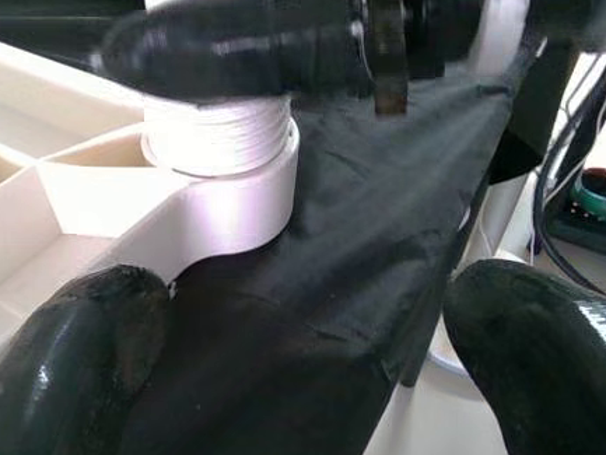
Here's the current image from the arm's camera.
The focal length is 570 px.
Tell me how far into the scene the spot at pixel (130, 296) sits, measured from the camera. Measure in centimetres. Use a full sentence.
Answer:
The camera is separated from the spot at pixel (130, 296) by 9 centimetres.
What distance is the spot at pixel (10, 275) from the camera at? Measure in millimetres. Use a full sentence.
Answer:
The spot at pixel (10, 275) is at a depth of 165 millimetres.
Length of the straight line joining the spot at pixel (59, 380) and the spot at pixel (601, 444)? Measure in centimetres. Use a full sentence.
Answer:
The real-world distance between the spot at pixel (59, 380) and the spot at pixel (601, 444) is approximately 6 centimetres.
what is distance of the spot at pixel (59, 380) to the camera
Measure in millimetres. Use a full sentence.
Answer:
The spot at pixel (59, 380) lies at roughly 62 millimetres from the camera.
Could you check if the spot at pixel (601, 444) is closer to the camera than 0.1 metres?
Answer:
yes
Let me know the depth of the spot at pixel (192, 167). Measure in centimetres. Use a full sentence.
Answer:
The depth of the spot at pixel (192, 167) is 18 centimetres.
